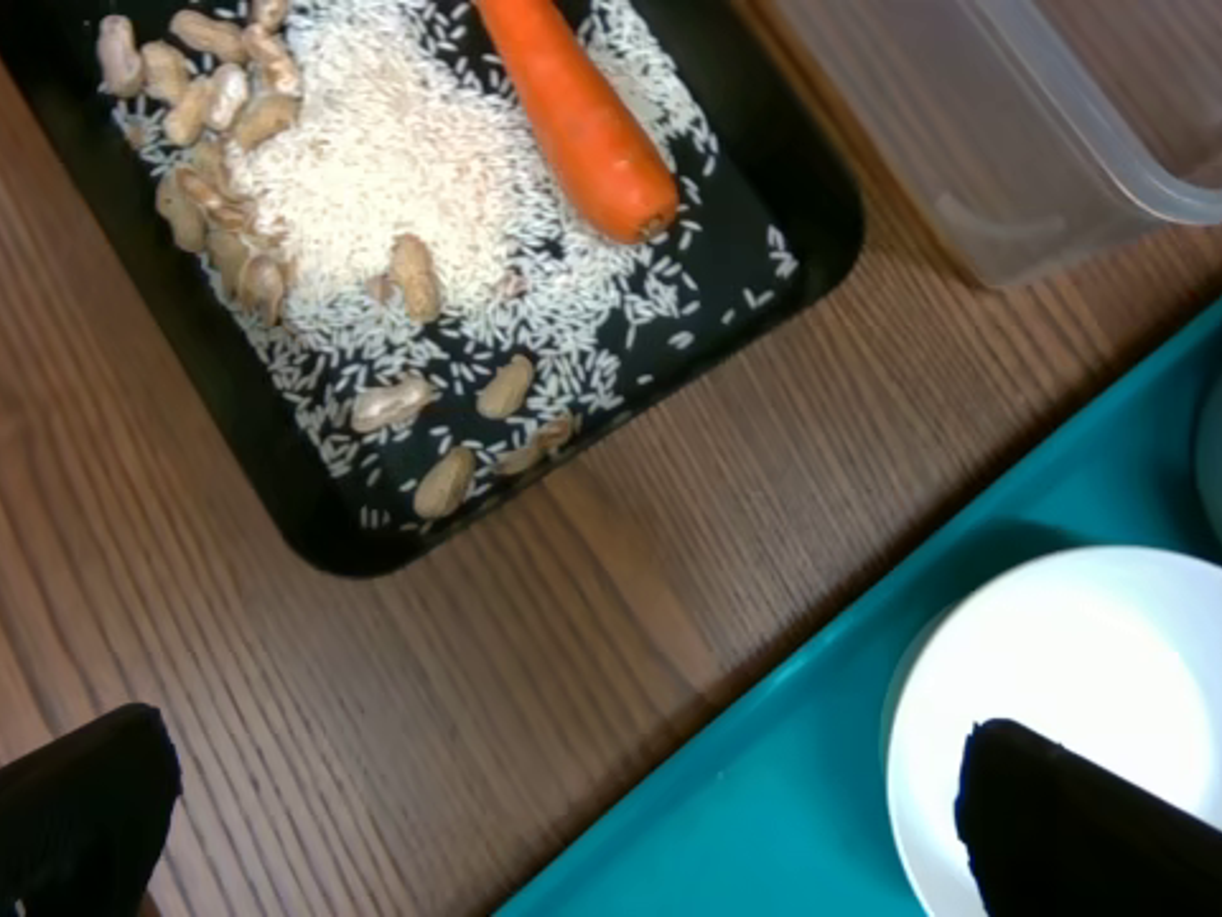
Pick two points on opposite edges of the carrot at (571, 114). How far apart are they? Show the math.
Actual size ≈ 2.7 cm
Opposite edges: (535, 137), (614, 89)
Size in pixels = √((614 − 535)² + (137 − 89)²) = 92 px
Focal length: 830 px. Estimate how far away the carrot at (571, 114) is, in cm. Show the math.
Distance = focal length × actual size ÷ size in pixels = 830 × 2.7 ÷ 92 = 24.4 cm
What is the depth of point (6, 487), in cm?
27.7
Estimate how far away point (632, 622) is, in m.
0.262
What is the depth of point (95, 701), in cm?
26.9
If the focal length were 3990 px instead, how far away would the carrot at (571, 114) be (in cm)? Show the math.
Distance = focal length × actual size ÷ size in pixels = 3990 × 2.7 ÷ 92 = 117.1 cm
